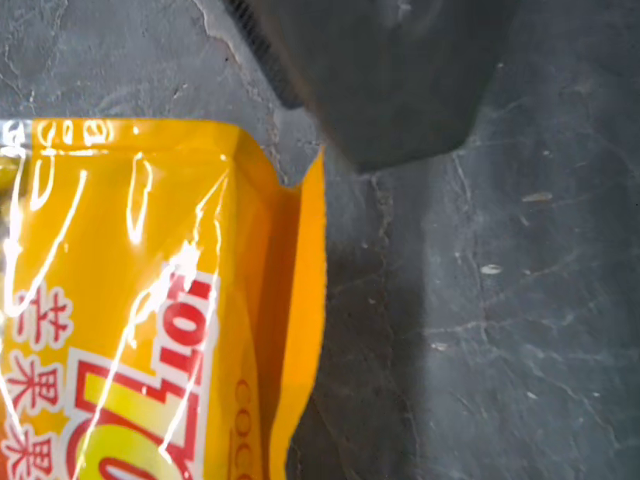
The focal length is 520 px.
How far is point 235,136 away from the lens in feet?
0.315

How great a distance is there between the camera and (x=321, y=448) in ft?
0.444

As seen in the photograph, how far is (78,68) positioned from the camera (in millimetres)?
168

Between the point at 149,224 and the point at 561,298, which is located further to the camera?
the point at 561,298

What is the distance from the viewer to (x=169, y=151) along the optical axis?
9.3 centimetres

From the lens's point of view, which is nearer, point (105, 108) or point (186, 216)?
point (186, 216)

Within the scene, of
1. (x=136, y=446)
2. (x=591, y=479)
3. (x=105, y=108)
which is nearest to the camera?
(x=136, y=446)

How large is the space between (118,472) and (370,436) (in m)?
0.074

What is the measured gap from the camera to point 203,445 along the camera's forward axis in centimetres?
8.0

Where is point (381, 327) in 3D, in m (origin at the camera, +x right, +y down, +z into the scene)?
(0.015, 0.022, 0.145)

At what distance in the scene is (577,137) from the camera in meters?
0.160

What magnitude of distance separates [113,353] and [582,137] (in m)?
0.134

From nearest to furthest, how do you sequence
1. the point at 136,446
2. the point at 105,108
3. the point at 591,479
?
the point at 136,446 → the point at 591,479 → the point at 105,108

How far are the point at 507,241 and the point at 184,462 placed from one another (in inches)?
4.10

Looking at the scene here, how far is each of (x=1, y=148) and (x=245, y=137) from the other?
49mm

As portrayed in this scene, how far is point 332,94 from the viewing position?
0.066m

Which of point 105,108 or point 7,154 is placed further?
point 105,108

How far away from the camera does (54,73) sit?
168 mm

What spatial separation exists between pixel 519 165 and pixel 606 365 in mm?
51

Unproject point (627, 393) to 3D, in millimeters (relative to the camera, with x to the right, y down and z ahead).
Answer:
(69, 34, 142)

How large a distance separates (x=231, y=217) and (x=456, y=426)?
82 mm

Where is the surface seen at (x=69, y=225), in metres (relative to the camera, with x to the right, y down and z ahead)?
(-0.046, -0.003, 0.089)

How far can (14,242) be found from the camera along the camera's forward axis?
0.089m
